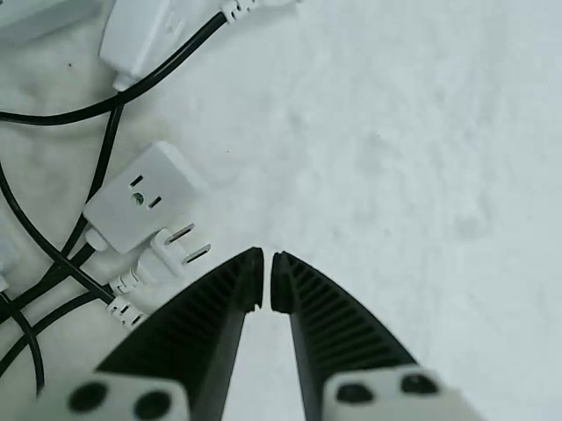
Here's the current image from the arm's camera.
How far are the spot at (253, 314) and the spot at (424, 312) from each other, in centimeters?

8.6

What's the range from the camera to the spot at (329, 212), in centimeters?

19.6

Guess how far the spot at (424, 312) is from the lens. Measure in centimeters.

20.1

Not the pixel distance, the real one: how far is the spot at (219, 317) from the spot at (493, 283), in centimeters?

15.7

